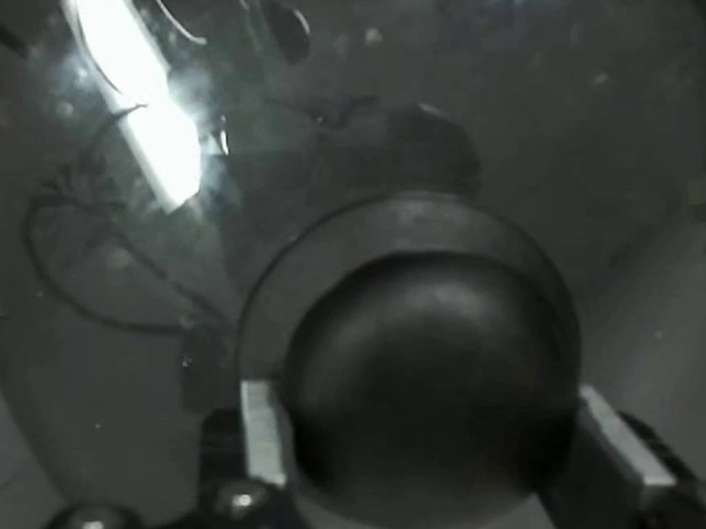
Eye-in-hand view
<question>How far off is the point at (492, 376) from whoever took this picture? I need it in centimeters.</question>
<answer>Depth: 14.8 centimeters.</answer>
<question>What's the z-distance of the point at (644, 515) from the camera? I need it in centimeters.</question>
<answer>Roughly 13.5 centimeters from the viewpoint.</answer>
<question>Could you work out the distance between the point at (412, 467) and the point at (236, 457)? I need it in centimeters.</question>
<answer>About 2.8 centimeters, straight-line.</answer>
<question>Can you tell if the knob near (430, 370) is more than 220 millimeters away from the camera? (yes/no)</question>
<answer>no</answer>
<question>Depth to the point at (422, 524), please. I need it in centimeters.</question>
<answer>15.4 centimeters or so.</answer>
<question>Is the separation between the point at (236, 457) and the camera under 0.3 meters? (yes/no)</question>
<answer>yes</answer>
